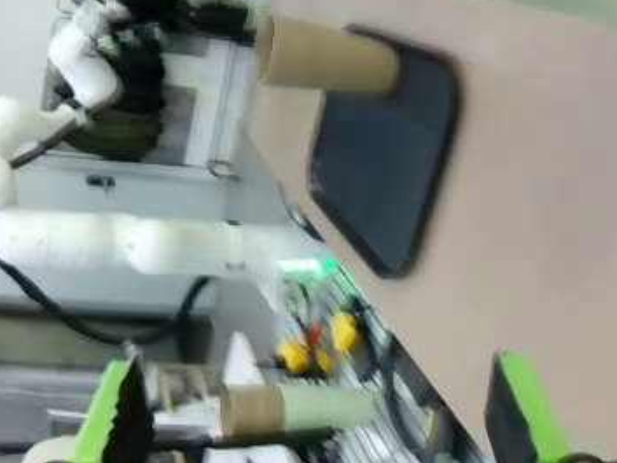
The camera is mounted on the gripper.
Find the distance between the spot at column 369, row 313 and the camera. Answer in m. Just the number. Answer: 1.07
Find the distance between the spot at column 411, row 313 and the camera. Answer in m. Just the number. Answer: 0.68
Find the distance between the spot at column 119, row 142 and the camera. Answer in m. Just the number. Answer: 4.16
Find the distance between the spot at column 334, row 217 and the camera. Answer in m. Just the number. Answer: 0.86
